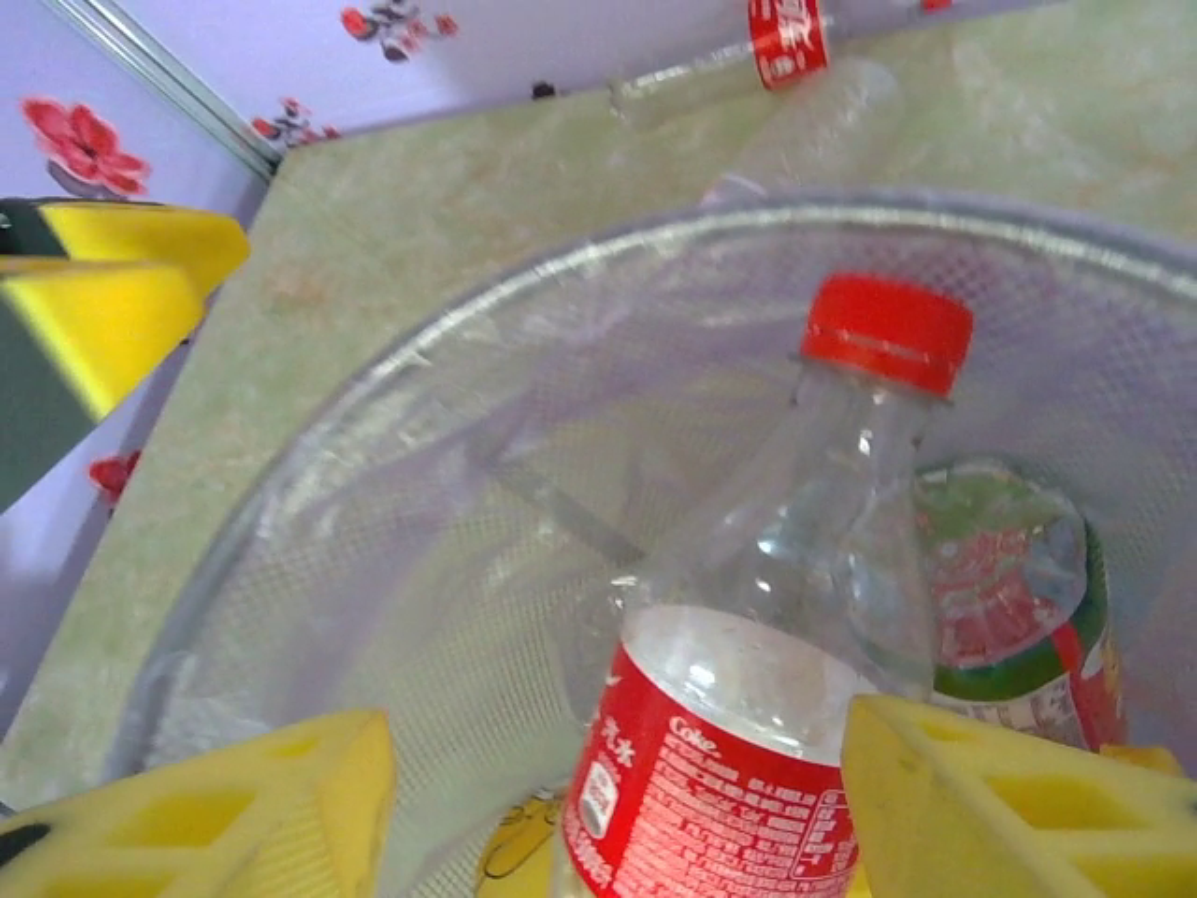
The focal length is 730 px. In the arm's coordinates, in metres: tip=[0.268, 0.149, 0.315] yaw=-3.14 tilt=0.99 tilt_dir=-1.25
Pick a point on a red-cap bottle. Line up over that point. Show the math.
Red-cap bottle: pixel (749, 749)
Where the gripper would land: (728, 761)
Gap right in the picture ≈ 0.004 m
Gap up in the picture ≈ 0.002 m
Picture right, in the arm's axes = (cos(yaw), sin(yaw)) = (cos(-3.14), sin(-3.14)) = (-1.000, -0.002)
Picture up, in the arm's axes = (-sin(yaw), cos(yaw)) = (0.002, -1.000)
Move = gap right * picture right + gap up * picture up = 0.004 * (-1.000, -0.002) + 0.002 * (0.002, -1.000) = (-0.004, -0.002) m
New position = tip + move = (0.268, 0.149) + (-0.004, -0.002) = (0.264, 0.147) m
Distance to move = sqrt((-0.004)^2 + (-0.002)^2) = 0.004 m
Already lined up (within 0.02 m)? 0.004 < 0.02, so yes
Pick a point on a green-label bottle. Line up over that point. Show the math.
Green-label bottle: pixel (1001, 599)
Where the gripper would land: (728, 761)
Gap right in the picture ≈ 0.052 m
Gap up in the picture ≈ 0.035 m
Picture right, in the arm's axes = (cos(yaw), sin(yaw)) = (cos(-3.14), sin(-3.14)) = (-1.000, -0.002)
Picture up, in the arm's axes = (-sin(yaw), cos(yaw)) = (0.002, -1.000)
Move = gap right * picture right + gap up * picture up = 0.052 * (-1.000, -0.002) + 0.035 * (0.002, -1.000) = (-0.052, -0.035) m
New position = tip + move = (0.268, 0.149) + (-0.052, -0.035) = (0.216, 0.114) m
Distance to move = sqrt((-0.052)^2 + (-0.035)^2) = 0.063 m
Already lined up (within 0.02 m)? 0.063 >= 0.02, so no
